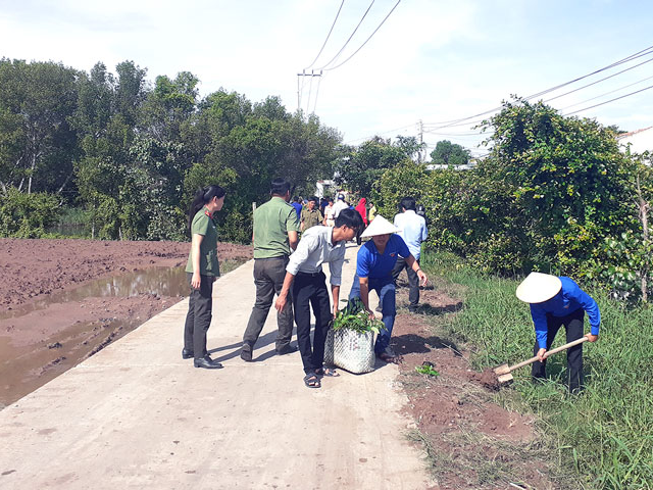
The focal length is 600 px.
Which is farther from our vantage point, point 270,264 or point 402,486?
point 270,264

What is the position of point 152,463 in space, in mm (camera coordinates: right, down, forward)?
(-1184, 1494, 4155)

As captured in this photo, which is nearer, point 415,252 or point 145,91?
point 415,252

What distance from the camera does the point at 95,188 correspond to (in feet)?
81.4

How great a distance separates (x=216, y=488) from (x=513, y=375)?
3.29 m

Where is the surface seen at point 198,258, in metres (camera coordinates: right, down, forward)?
(-1.29, 0.14, 6.11)

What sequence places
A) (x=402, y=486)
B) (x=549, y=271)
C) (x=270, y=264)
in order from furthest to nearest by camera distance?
(x=549, y=271) → (x=270, y=264) → (x=402, y=486)

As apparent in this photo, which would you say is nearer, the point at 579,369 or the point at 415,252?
the point at 579,369

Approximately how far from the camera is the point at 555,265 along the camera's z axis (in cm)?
1062

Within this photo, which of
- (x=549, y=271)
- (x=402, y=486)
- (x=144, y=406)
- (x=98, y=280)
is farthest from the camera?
(x=98, y=280)

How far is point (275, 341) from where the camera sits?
7108 mm

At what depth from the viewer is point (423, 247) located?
17.2m

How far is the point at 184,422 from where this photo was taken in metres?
4.90

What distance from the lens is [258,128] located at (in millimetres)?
26713

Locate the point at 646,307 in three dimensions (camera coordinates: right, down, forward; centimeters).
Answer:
(431, 85, 786)

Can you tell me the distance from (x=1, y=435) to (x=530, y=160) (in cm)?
908

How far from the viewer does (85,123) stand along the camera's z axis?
116 feet

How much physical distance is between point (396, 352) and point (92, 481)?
3842 millimetres

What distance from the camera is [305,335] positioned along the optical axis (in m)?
5.71

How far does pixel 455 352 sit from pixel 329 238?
238 centimetres

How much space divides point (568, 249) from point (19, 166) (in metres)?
30.9

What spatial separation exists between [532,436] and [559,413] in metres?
0.41

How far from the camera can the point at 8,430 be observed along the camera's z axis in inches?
185
